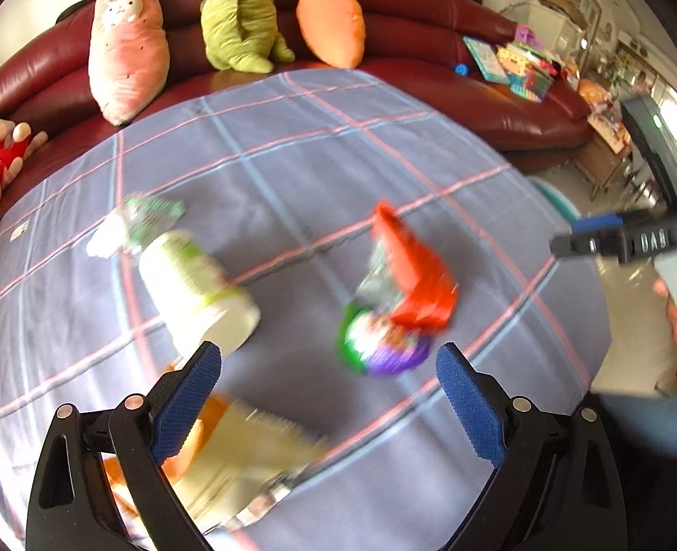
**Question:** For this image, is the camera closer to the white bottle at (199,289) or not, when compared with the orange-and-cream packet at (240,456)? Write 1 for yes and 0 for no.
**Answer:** 0

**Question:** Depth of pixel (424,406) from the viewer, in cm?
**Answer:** Around 18.3 cm

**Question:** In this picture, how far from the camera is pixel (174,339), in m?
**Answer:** Around 0.185 m

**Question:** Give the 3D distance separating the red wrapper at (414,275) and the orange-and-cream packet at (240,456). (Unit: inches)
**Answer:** Around 6.1 in

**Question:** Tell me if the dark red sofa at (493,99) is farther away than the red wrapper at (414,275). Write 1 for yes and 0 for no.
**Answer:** 1

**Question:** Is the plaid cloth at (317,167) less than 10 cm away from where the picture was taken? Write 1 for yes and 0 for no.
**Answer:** 0

